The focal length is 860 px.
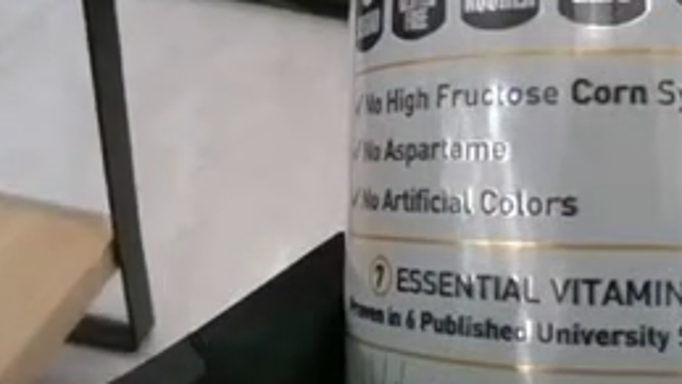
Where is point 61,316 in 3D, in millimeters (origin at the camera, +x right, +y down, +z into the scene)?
(-67, 30, 226)

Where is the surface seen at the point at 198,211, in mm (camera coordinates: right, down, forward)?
(-49, 6, 320)

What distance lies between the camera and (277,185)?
332 mm

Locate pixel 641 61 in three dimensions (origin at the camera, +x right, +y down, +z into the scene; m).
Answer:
(0.026, -0.011, 0.069)

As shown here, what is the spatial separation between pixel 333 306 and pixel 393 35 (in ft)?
0.093

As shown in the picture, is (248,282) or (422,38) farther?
(248,282)

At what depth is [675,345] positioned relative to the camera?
69 mm

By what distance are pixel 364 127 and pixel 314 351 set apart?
0.022m

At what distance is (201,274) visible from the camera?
0.295m

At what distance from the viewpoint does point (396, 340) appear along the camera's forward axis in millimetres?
79

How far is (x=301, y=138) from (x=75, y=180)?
85 millimetres

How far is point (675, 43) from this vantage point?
69 mm

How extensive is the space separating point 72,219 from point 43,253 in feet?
0.045

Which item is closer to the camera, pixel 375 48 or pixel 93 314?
pixel 375 48

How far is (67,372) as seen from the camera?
0.264 metres

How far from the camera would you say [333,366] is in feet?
0.315

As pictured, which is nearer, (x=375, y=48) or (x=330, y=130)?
(x=375, y=48)

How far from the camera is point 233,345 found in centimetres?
7.7

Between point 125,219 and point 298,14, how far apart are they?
222mm

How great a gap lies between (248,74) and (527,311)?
1.090ft

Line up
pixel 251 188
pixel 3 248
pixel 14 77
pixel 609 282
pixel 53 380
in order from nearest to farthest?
1. pixel 609 282
2. pixel 3 248
3. pixel 53 380
4. pixel 251 188
5. pixel 14 77

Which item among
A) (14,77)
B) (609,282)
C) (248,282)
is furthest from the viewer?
(14,77)

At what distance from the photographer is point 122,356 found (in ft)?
0.882
